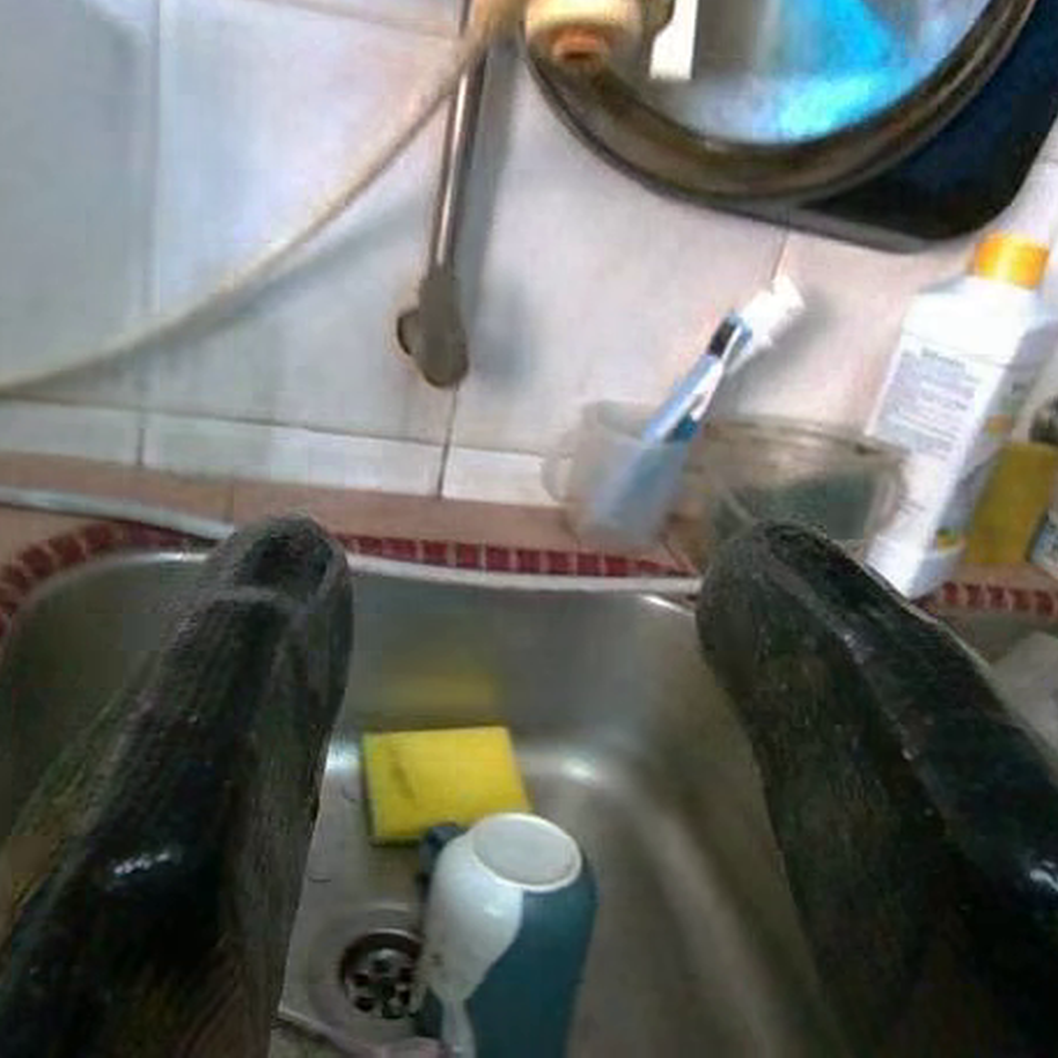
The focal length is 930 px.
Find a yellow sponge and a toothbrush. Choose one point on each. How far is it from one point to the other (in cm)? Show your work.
Yellow sponge: pixel (436, 779), depth ≈ 56.7 cm
Toothbrush: pixel (700, 387), depth ≈ 54.4 cm
Offset in the image plane ≈ 28.2 cm
Depth offset = 56.7 - 54.4 = 2.3 cm
Straight-line distance = √(offset in the image plane² + depth offset²) = √(28.2² + 2.3²) = 28.3 cm
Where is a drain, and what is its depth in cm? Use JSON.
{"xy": [376, 964], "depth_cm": 48.9}
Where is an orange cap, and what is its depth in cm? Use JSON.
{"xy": [1010, 260], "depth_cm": 55.1}
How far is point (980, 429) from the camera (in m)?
0.560
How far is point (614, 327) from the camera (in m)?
0.600
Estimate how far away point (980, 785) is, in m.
0.060
